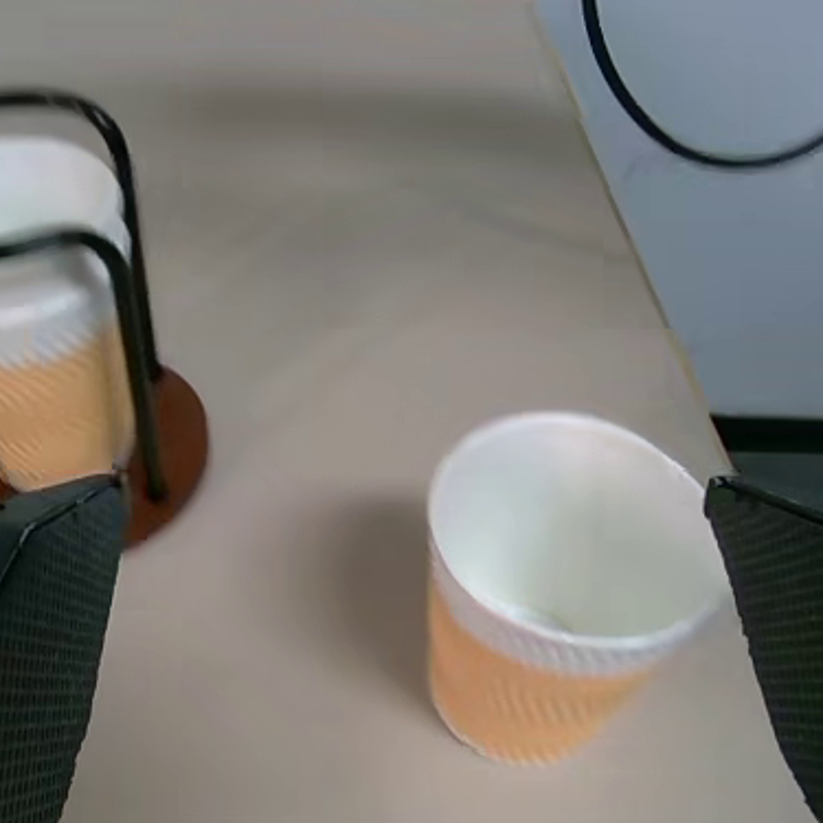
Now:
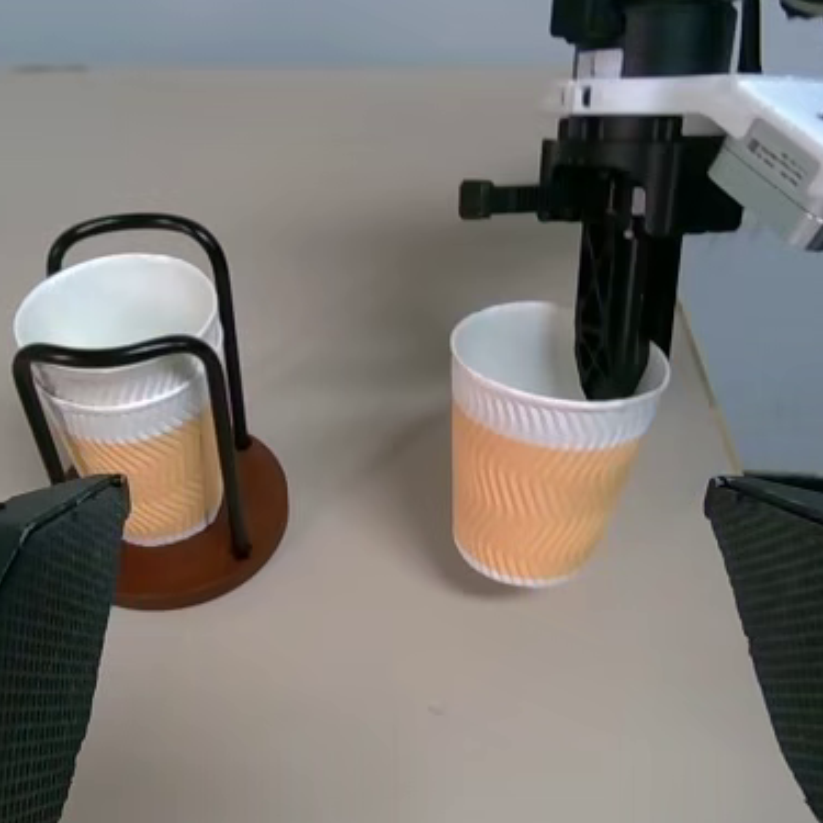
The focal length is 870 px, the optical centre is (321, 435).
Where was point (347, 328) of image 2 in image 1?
[266, 248]
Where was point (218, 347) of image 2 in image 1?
[122, 247]
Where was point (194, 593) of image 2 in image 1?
hidden
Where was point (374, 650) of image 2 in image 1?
[313, 598]
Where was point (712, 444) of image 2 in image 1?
[666, 361]
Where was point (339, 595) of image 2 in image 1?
[270, 539]
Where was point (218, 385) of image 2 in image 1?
[121, 295]
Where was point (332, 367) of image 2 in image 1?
[251, 291]
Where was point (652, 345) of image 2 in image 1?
moved
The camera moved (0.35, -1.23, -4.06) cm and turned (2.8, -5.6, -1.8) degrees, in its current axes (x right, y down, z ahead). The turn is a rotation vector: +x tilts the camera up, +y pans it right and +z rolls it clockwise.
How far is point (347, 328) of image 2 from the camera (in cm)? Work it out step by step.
Match in image 1: (266, 248)
Lens distortion: small
Corrected for the turn = (266, 248) rotated by (-2.8, 5.6, 1.8) degrees = (356, 292)
Parallax in y = 292 - 328 = -36 px
Pixels from centre = 292 - 435 = -143 px
Depth = (focal length · move down - pixels from centre · move ahead) / parallax = (870 · (-1.23) - (-143) · (-4.06)) / (-36) = (-1070.1 - 580.58) / (-36) = -1650.68 / (-36) = 45.9 cm
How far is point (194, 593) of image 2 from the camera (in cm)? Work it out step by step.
Match in image 1: hidden, so can't triangulate
Estimated depth ≈ 32.9 cm
